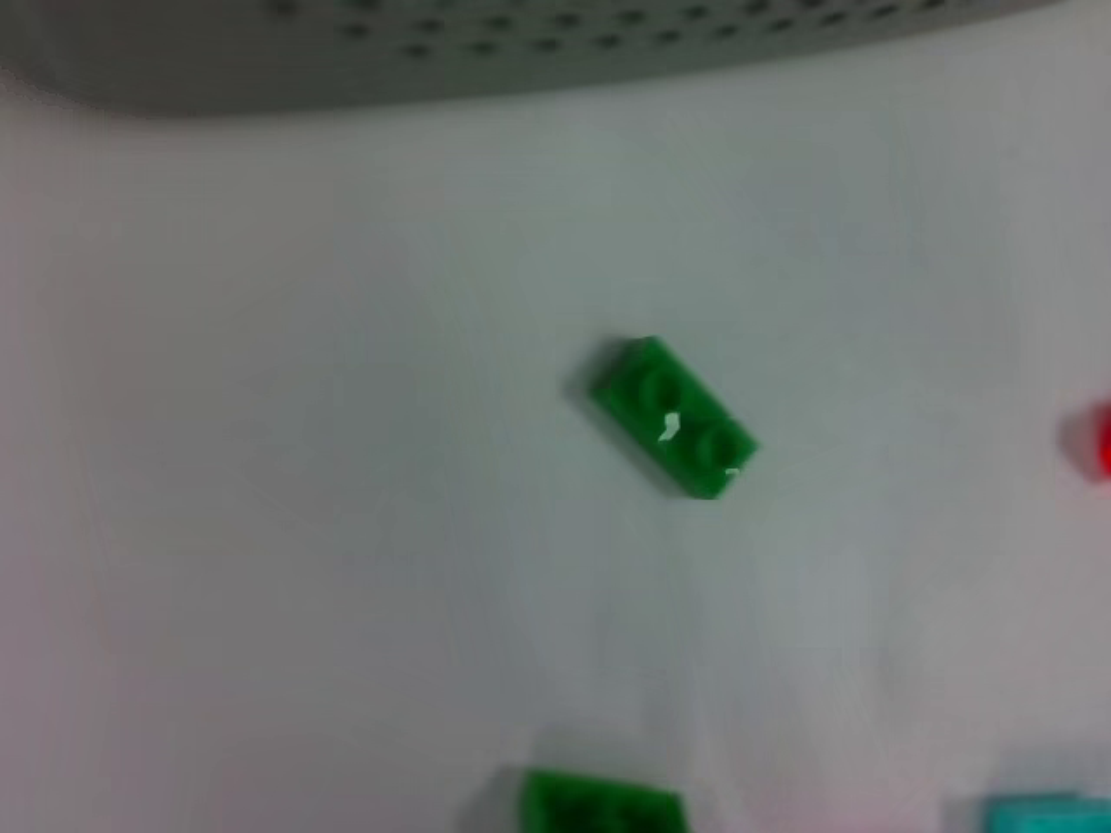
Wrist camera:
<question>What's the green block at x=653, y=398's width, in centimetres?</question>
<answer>1.7</answer>
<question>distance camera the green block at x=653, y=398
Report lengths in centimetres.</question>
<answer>20.0</answer>
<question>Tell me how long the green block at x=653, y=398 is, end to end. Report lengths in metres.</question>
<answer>0.032</answer>
